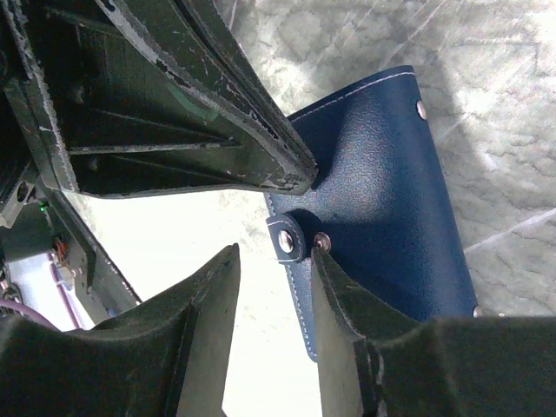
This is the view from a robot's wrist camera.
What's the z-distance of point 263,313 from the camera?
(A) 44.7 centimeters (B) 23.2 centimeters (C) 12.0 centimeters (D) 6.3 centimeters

(B) 23.2 centimeters

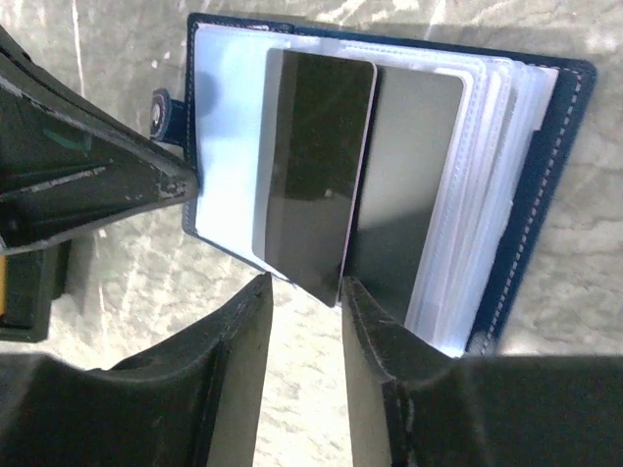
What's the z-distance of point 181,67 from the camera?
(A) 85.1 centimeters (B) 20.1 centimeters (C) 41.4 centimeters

(B) 20.1 centimeters

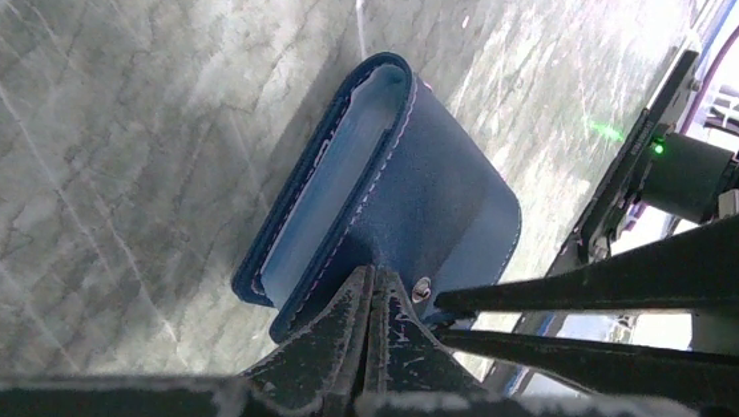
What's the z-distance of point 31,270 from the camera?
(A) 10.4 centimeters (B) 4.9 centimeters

(A) 10.4 centimeters

